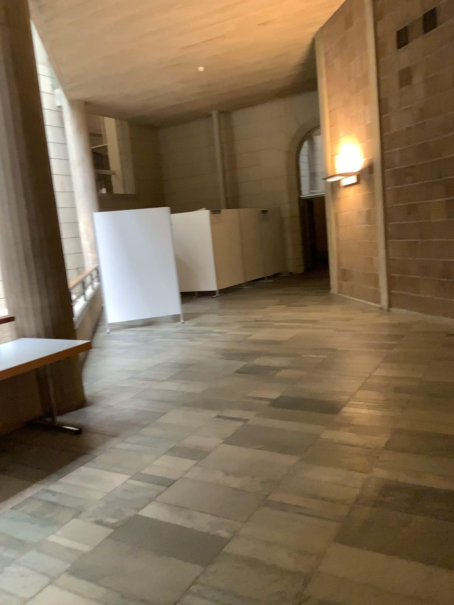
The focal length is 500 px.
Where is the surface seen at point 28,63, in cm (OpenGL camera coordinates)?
(-165, 196, -416)

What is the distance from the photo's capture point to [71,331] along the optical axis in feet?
14.9

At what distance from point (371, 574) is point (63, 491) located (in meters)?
1.86

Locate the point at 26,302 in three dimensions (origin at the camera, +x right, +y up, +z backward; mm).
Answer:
(-1725, -15, -4293)

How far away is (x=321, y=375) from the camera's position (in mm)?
4781

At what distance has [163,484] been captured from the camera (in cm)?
303

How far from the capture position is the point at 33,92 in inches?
166

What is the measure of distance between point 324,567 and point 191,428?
181 cm

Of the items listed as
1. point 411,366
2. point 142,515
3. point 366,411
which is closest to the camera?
point 142,515

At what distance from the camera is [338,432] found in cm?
354

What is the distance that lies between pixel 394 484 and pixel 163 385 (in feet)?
8.57

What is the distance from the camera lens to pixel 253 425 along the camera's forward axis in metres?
3.80

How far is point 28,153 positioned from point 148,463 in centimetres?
272

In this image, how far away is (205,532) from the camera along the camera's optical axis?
99.1 inches

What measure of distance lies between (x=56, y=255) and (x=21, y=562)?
263 cm

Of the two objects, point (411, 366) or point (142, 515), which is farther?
point (411, 366)

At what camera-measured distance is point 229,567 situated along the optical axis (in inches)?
88.3

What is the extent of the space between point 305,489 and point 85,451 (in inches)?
64.9

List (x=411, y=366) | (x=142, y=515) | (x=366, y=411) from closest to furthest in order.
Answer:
(x=142, y=515), (x=366, y=411), (x=411, y=366)

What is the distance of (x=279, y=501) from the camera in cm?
274

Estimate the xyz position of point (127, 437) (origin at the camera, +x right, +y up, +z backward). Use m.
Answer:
(-0.75, -1.03, -3.78)
